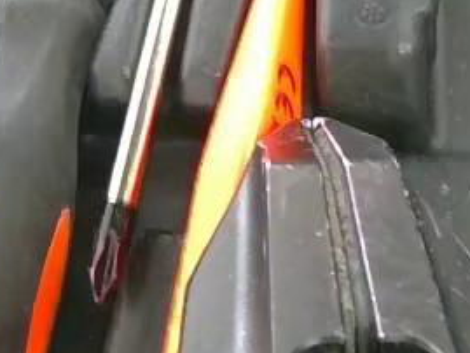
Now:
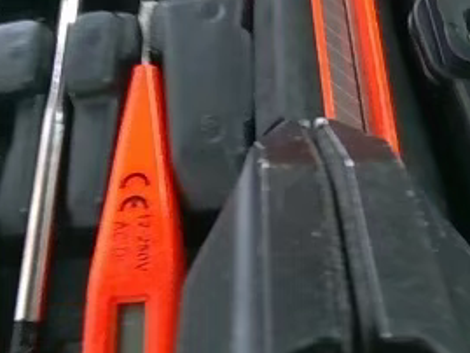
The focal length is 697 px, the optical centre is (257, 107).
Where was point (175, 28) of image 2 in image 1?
out of view
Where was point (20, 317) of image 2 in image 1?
[113, 196]
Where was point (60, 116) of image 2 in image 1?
out of view
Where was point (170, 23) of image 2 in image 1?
out of view
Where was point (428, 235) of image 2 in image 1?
on the gripper
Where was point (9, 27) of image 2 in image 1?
out of view
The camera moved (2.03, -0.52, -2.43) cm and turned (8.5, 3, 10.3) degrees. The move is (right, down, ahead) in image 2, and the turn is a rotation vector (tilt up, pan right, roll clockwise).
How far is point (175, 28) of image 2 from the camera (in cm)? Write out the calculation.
In image 1: out of view, so can't triangulate
Depth by eye ~ 15.3 cm
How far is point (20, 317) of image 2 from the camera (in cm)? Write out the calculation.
In image 1: (113, 196)
Lens distortion: small
Corrected for the turn = (113, 196) rotated by (-8.5, -3, -10.3) degrees = (98, 334)
Shift in x = 98 - 20 = 78 px
Pixels from centre = 98 - 257 = -159 px
Depth = (focal length * move right - pixels from centre * move ahead) / shift = (697 * 2.03 - (-159) * (-2.43)) / 78 = (1414.91 - 386.37) / 78 = 1028.54 / 78 = 13.2 cm
